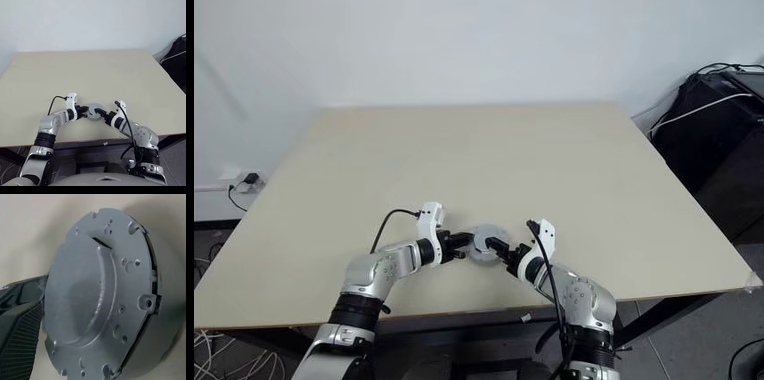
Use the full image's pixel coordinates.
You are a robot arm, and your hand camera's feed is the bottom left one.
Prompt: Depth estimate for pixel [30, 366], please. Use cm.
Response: 8.4 cm.

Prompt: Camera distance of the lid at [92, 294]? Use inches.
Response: 4.0 in.

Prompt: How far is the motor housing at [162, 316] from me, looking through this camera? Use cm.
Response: 8.6 cm.

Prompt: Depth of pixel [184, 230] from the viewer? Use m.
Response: 0.114 m.

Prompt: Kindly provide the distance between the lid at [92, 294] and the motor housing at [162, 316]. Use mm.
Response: 32 mm.

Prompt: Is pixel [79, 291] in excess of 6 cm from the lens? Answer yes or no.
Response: Yes.

